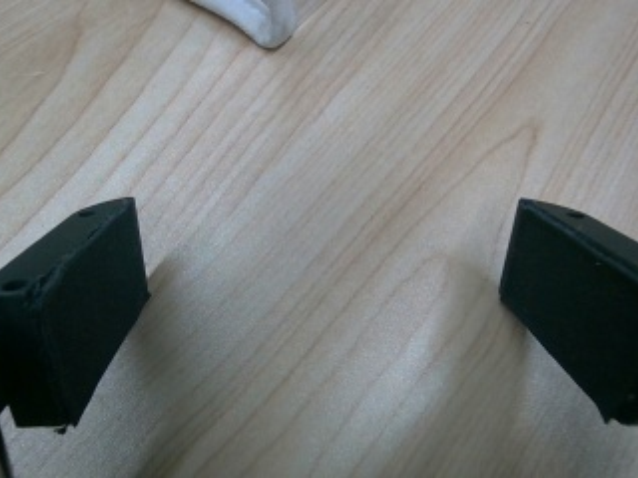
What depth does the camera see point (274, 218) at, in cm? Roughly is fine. Along the camera's viewing axis, point (274, 218) is 11 centimetres out.
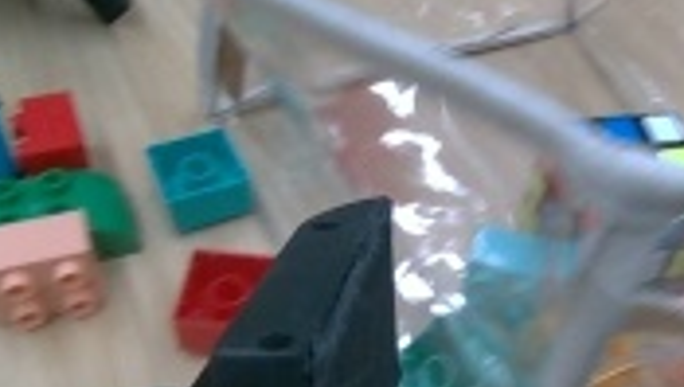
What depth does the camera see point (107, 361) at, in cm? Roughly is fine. Along the camera's viewing axis, point (107, 361) is 32 centimetres out.
